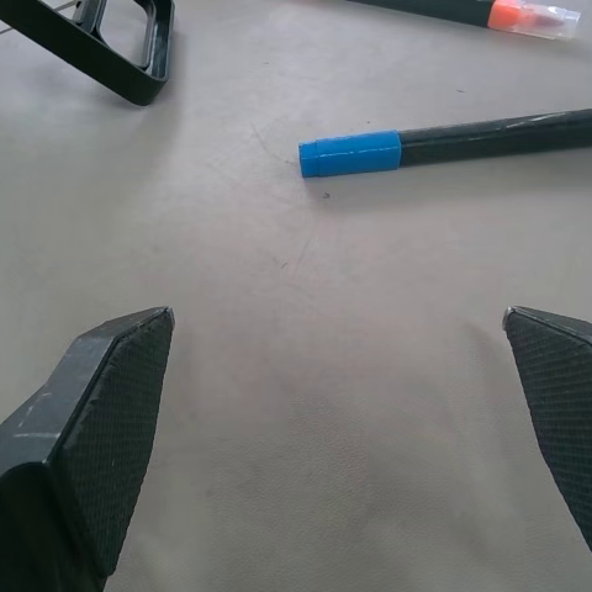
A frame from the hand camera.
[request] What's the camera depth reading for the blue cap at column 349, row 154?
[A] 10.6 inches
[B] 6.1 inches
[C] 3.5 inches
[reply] B
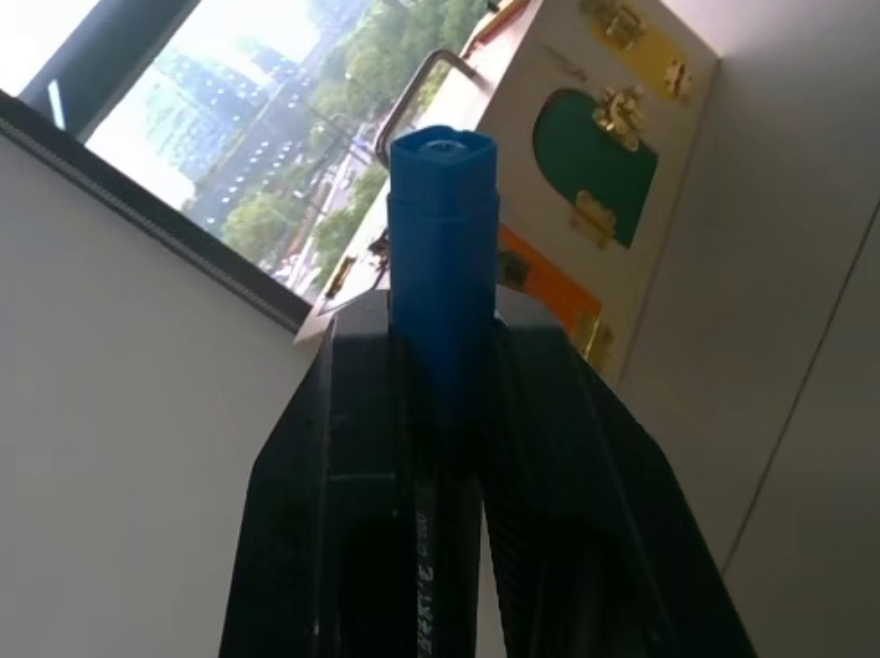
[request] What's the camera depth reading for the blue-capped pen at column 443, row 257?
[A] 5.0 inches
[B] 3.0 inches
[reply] B
